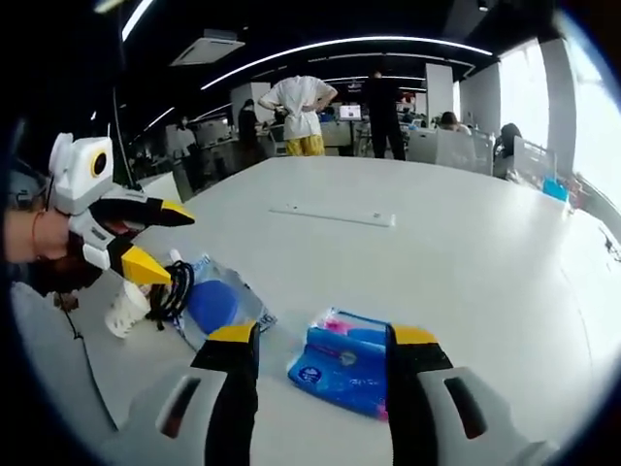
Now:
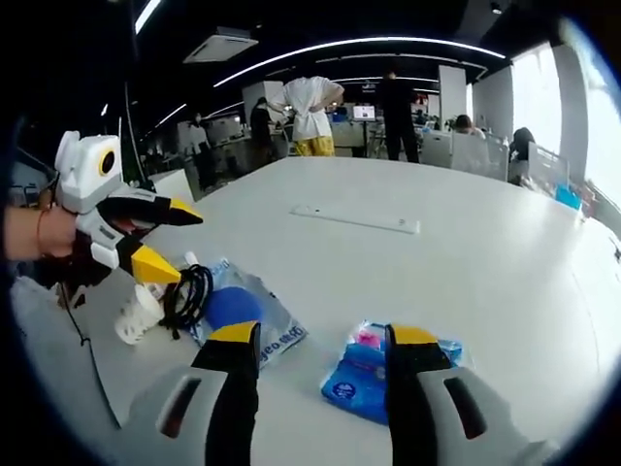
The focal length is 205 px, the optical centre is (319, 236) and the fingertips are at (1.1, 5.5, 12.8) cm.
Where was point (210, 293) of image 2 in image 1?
[191, 287]
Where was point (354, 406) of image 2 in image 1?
[320, 390]
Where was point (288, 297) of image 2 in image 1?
[262, 288]
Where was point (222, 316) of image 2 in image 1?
[202, 307]
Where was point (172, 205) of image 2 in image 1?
[163, 206]
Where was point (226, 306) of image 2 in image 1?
[206, 298]
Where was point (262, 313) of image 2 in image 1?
[237, 303]
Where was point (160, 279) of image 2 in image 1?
[150, 279]
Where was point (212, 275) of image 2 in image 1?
[194, 270]
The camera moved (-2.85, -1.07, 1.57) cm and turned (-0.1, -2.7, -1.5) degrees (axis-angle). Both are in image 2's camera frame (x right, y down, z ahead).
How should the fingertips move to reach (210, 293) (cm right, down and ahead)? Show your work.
Same point in image 1: (191, 287)
Lens distortion: significant, but it mostly cancels in the depth
Without the rotation = (191, 287) rotated by (0.1, 2.7, 1.5) degrees = (203, 282)
Shift in y = 282 − 293 = -11 px
Pixels from centre = 282 − 236 = 46 px
Depth = (focal length × move down − pixels from centre × move ahead) / shift = (205 × (-1.07) − 46 × 1.57) / (-11) = (-219.35 − 72.22) / (-11) = -291.57 / (-11) = 26.5 cm
Right of the camera ≈ -16.2 cm
Down from the camera ≈ 8.6 cm
Offset = (right, down, depth) − fingertips = (-16.2, 8.6, 26.5) − (1.1, 5.5, 12.8) = (-17.3, 3.1, 13.7) cm
Between the fingers? no
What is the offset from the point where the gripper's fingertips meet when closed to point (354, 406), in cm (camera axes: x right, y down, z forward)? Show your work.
Same point in image 1: (320, 390)
Lens distortion: too large to triangulate
Depth ≈ 14.0 cm
Right of the camera ≈ 3.3 cm
Down from the camera ≈ 15.9 cm
Offset = (right, down, depth) − fingertips = (3.3, 15.9, 14.0) − (1.1, 5.5, 12.8) = (2.2, 10.4, 1.2) cm
Between the fingers? no
